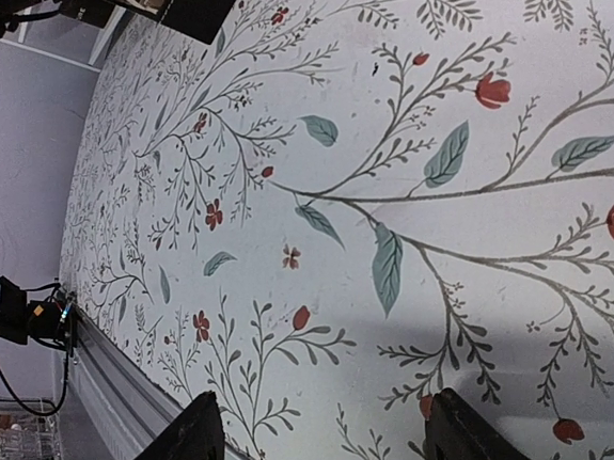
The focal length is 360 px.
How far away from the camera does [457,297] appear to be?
0.325 feet

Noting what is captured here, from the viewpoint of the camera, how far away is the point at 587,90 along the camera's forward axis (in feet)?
0.250

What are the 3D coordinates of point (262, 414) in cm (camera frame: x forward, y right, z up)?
(15.0, -2.1, -8.4)

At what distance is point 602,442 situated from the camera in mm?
61

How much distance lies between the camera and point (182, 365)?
0.676 feet

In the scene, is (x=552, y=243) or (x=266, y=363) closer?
(x=552, y=243)

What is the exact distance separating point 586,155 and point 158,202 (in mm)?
265

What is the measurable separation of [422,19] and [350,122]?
0.051 meters

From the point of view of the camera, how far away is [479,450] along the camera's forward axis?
0.197ft

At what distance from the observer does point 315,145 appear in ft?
0.493

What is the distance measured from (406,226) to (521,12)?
8.5 centimetres

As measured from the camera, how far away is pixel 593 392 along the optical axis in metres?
0.066

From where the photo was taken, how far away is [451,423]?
76 millimetres

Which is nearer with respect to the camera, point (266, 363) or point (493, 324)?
point (493, 324)

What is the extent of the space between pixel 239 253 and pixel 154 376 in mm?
135

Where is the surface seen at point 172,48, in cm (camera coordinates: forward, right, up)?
(31.6, -13.6, 18.0)

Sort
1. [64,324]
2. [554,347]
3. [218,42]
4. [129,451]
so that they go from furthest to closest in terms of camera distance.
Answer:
1. [64,324]
2. [129,451]
3. [218,42]
4. [554,347]

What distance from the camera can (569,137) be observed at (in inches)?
3.16

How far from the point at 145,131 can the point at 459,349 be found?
32.6cm

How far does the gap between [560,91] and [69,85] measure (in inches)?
34.40

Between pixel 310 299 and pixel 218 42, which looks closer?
pixel 310 299

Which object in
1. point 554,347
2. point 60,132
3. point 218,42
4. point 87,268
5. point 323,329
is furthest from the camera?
point 60,132

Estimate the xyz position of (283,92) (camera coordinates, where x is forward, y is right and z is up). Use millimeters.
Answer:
(172, -12, 68)
